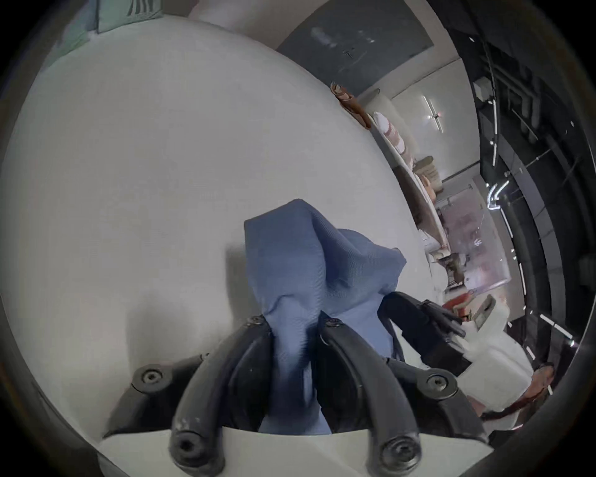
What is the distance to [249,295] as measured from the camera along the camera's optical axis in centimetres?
13.8

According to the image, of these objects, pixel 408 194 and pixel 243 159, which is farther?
pixel 408 194

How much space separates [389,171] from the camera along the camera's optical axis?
2.467 ft

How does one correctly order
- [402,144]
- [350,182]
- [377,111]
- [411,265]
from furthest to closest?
[402,144], [377,111], [411,265], [350,182]

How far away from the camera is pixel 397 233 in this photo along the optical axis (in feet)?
1.48

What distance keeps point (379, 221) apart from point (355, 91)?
2954 millimetres

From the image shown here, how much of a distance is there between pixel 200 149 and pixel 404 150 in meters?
3.46

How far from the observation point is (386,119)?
2136 millimetres

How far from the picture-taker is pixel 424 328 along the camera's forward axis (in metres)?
0.14

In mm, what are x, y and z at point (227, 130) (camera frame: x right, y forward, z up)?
(-87, 179, 132)

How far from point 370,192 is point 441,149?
4.61 meters

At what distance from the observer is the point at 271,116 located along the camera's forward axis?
0.25 m

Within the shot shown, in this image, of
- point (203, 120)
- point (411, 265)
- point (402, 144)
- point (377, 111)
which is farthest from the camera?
point (402, 144)

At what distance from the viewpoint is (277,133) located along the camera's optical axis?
24.3 cm

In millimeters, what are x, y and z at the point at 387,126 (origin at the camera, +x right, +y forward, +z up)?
(1373, 2144, 1721)

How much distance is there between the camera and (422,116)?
2314mm

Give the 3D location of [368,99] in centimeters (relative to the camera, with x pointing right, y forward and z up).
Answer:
(111.0, 207.9, 219.6)

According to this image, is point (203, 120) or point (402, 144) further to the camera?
point (402, 144)

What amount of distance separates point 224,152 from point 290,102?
28.6cm

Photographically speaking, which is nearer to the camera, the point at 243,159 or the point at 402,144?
the point at 243,159

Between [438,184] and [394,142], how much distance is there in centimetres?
317.6

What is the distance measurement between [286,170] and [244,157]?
0.199 ft

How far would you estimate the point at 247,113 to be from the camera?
0.710ft
